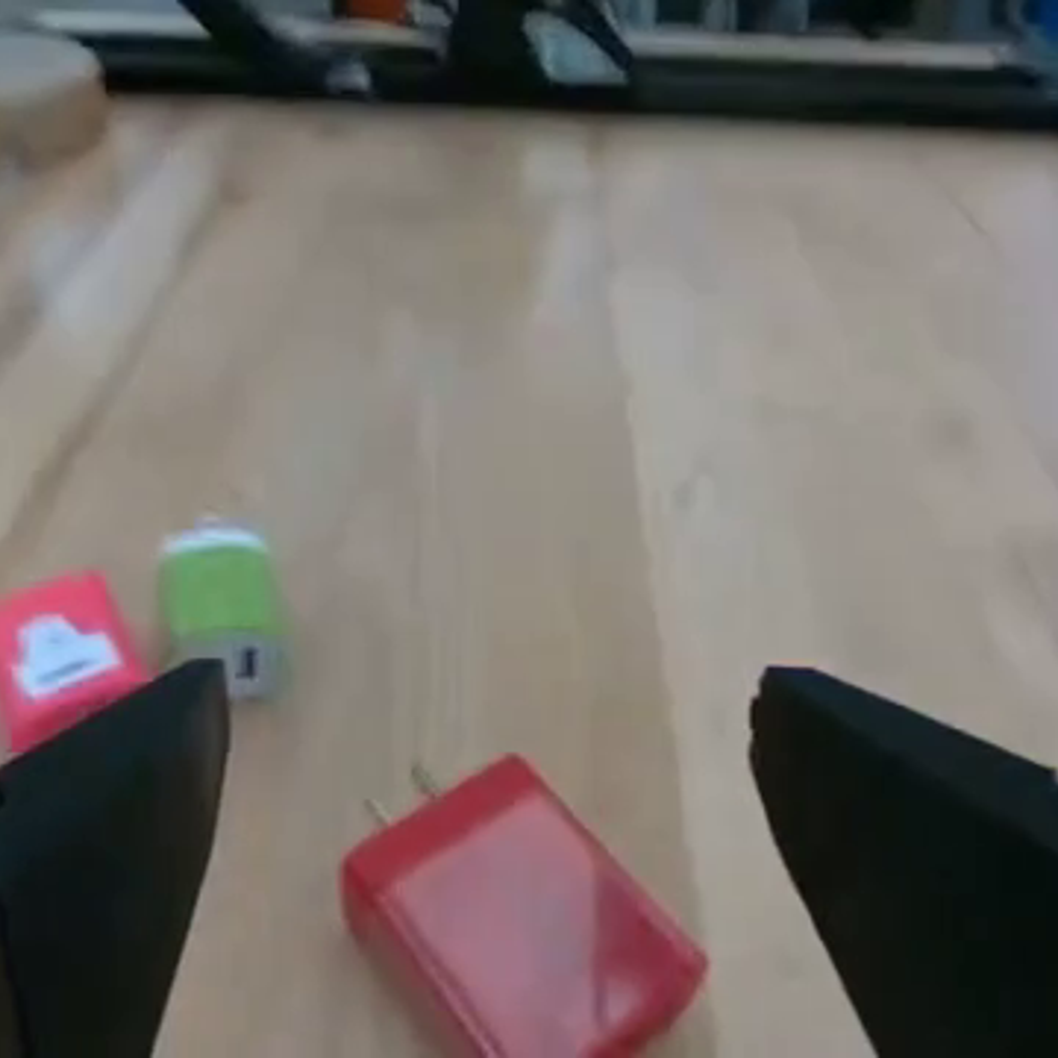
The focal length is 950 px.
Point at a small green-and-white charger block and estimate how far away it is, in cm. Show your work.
Position in the image: (221, 603)
Opposite edges: (207, 521), (237, 697)
Span in the image = sqrt((237 - 207)^2 + (697 - 521)^2) = 179 px
Physical span: about 4.7 cm
Depth = focal length * physical span / span in the image = 950 * 4.7 / 179 = 24.9 cm
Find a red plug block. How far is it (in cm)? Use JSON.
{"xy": [548, 968], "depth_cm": 16.8}
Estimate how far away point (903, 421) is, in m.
0.34
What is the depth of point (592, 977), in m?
0.17
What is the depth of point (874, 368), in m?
0.37
